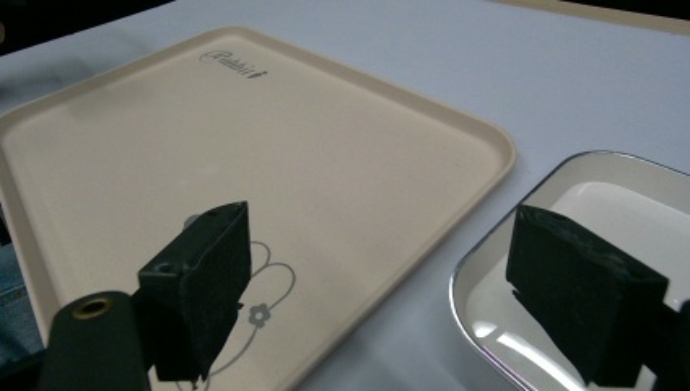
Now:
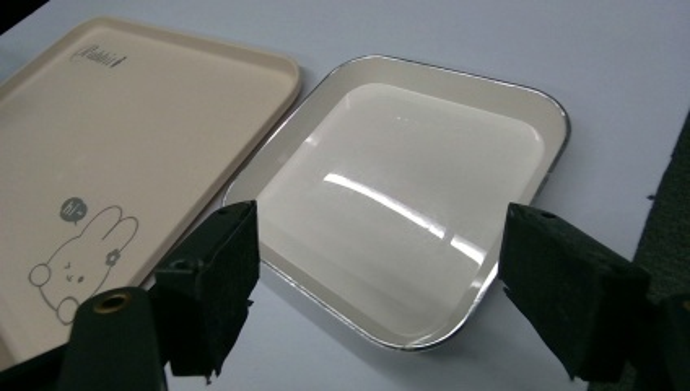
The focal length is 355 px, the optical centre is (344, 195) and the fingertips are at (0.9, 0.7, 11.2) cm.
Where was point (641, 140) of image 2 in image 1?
out of view
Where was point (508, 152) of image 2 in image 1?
out of view
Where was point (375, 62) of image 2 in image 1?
[616, 160]
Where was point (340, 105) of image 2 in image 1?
[563, 200]
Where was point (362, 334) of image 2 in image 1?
out of view
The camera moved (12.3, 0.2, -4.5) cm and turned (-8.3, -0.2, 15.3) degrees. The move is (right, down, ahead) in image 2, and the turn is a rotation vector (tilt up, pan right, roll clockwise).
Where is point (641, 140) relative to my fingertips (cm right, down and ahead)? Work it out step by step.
In image 1: out of view, so can't triangulate
Depth: about 17.5 cm
Right of the camera: about 14.8 cm
Down from the camera: about -2.7 cm
Offset = (right, down, depth) - fingertips = (14.8, -2.7, 17.5) - (0.9, 0.7, 11.2) = (13.9, -3.4, 6.3) cm
Between the fingers? no
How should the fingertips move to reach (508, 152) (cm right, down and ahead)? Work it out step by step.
In image 1: out of view, so can't triangulate
Depth: about 18.9 cm
Right of the camera = (x - centre x) * depth / focal length = (508 - 344) * 18.9 / 355 = 8.7 cm
Down from the camera = (y - centre y) * depth / focal length = (152 - 195) * 18.9 / 355 = -2.3 cm
Offset = (right, down, depth) - fingertips = (8.7, -2.3, 18.9) - (0.9, 0.7, 11.2) = (7.8, -3.0, 7.7) cm
Between the fingers? no
